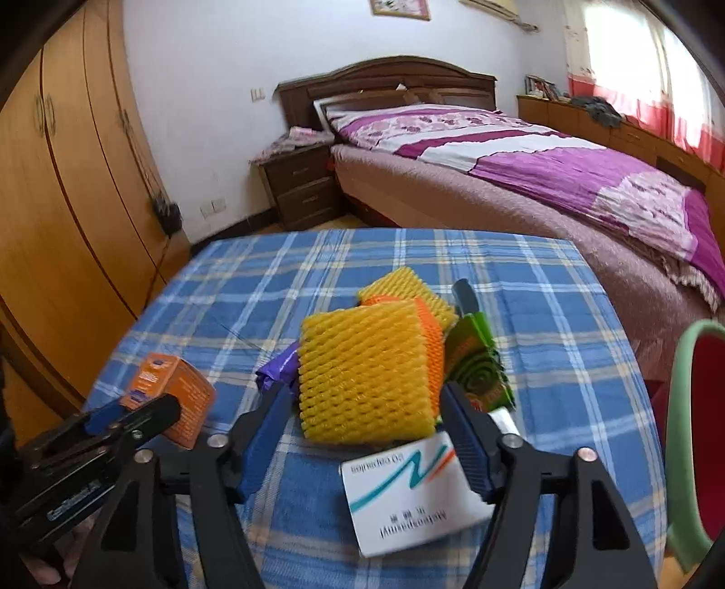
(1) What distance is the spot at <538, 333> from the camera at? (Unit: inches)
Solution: 7.8 inches.
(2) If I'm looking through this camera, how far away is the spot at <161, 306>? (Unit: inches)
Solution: 12.3 inches.
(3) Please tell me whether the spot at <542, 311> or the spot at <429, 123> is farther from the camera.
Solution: The spot at <429, 123>.
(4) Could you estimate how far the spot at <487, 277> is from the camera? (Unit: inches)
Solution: 10.1 inches.
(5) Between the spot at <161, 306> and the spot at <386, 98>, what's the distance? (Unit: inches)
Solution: 81.0 inches.
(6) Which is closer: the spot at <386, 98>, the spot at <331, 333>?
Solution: The spot at <331, 333>.
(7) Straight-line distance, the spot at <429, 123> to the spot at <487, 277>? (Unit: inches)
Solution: 66.9 inches.
